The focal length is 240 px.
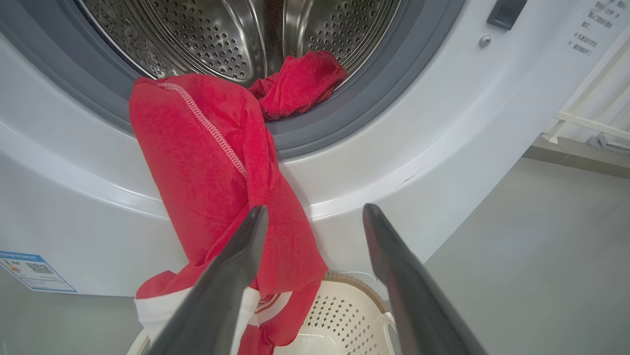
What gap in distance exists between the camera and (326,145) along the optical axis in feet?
0.740

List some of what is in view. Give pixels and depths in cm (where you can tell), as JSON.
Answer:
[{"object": "blue sticker", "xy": [34, 270]}, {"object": "clothes", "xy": [206, 172], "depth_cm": 19.6}]

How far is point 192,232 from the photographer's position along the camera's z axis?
0.717ft

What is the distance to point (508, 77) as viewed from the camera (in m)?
0.188

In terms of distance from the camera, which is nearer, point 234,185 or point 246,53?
point 234,185

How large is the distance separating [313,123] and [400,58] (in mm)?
84

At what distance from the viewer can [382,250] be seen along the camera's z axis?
79 mm

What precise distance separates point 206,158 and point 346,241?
0.612ft

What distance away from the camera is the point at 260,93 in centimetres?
25.3

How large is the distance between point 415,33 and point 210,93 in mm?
170

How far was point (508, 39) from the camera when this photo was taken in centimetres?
17.6

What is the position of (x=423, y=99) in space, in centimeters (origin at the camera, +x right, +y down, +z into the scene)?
(9.2, -6.2, 20.4)

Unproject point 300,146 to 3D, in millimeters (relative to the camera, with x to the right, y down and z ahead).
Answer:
(-13, -23, 220)

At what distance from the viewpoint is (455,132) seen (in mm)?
217

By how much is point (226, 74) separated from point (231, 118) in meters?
0.345

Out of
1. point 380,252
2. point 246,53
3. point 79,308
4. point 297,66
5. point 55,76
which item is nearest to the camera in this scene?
point 380,252

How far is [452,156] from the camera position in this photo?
22.2cm

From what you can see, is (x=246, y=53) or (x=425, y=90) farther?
(x=246, y=53)
